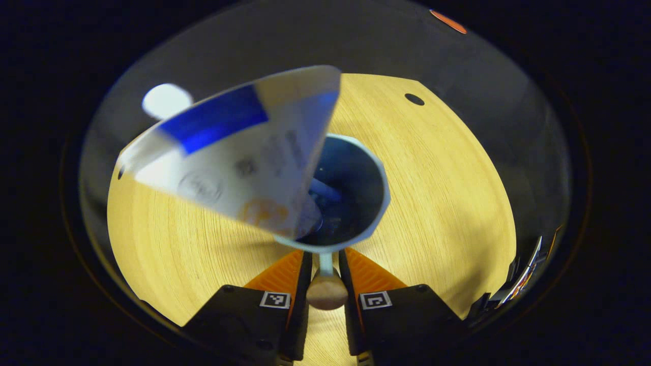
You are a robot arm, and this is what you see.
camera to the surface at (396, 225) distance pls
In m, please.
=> 0.202 m.
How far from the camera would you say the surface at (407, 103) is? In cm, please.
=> 30.3 cm.
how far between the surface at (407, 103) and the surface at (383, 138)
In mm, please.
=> 162 mm.
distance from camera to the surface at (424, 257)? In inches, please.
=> 7.2 in.
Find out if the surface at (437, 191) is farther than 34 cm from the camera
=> Nope.
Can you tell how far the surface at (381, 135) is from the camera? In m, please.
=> 0.262 m.
